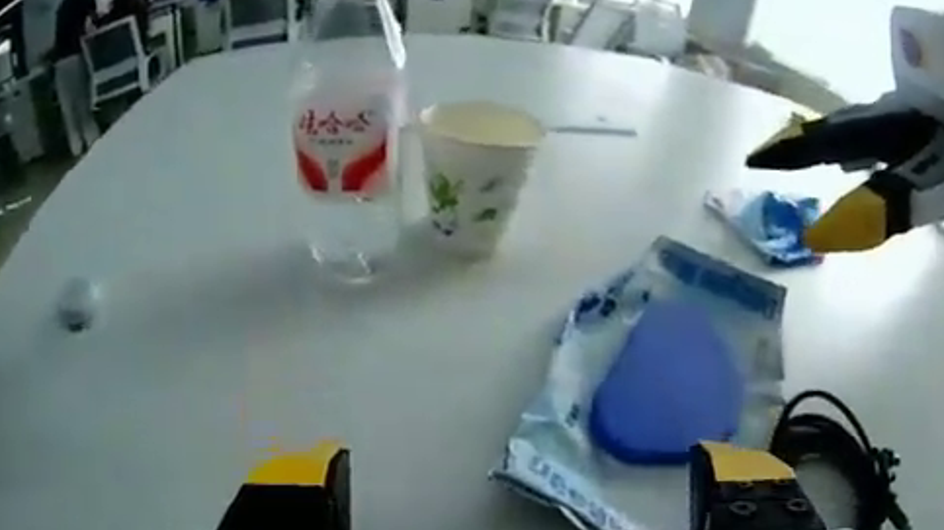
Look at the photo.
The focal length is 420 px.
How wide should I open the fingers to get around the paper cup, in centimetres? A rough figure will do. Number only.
6
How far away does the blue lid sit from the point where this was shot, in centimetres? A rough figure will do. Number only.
19
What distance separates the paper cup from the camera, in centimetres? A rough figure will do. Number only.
23
